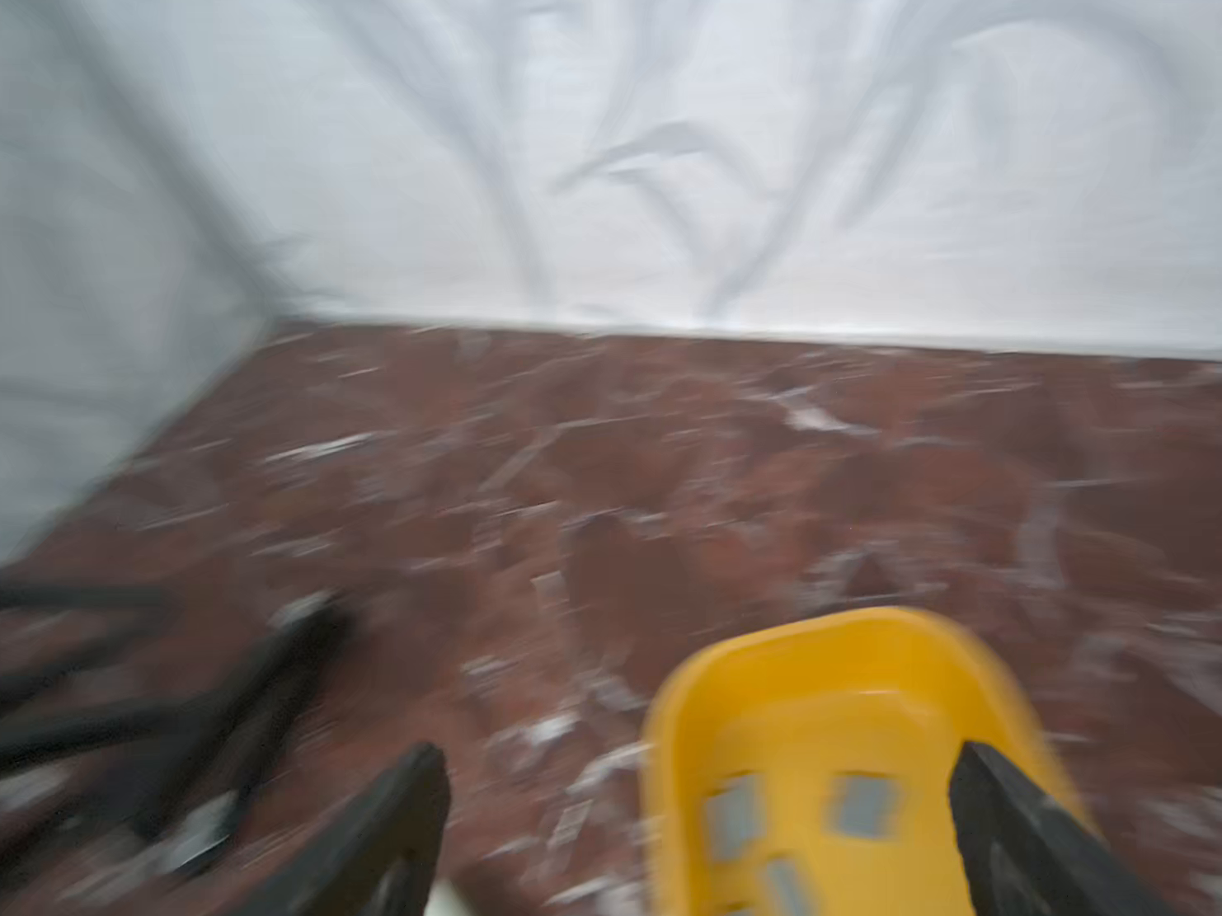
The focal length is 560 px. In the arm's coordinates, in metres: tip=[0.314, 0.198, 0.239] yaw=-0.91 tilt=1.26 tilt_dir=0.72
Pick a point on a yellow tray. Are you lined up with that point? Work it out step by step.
Yellow tray: pixel (822, 627)
Spot straight below the gripper: below the image
Offset right in the image ≈ 0.040 m
Offset up in the image ≈ 0.110 m
Image right, in the arm's axes = (cos(yaw), sin(yaw)) = (cos(-0.91), sin(-0.91)) = (0.614, -0.790)
Image up, in the arm's axes = (-sin(yaw), cos(yaw)) = (0.790, 0.614)
Move = offset right × image right + offset up × image up = 0.040 × (0.614, -0.790) + 0.110 × (0.790, 0.614) = (0.111, 0.036) m
New position = tip + move = (0.314, 0.198) + (0.111, 0.036) = (0.425, 0.234) m
Distance to move = √(0.111² + 0.036²) = 0.117 m
Lined up (within 0.02 m)? 0.117 ≥ 0.02, so no
